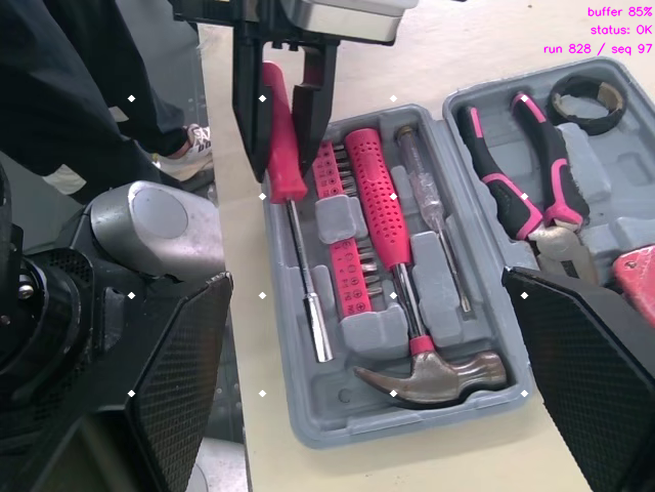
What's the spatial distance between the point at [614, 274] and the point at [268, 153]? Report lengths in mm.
197

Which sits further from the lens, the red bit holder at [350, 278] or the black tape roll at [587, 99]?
black tape roll

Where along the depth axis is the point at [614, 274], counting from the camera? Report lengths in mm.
215

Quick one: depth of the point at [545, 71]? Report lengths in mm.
269

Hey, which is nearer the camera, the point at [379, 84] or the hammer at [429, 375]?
hammer at [429, 375]

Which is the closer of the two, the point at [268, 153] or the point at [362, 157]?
point at [268, 153]

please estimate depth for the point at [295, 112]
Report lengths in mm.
221

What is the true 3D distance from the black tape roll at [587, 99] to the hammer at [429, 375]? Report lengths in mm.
221

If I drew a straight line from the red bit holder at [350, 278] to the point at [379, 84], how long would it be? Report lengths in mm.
171

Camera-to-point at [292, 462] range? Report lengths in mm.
208

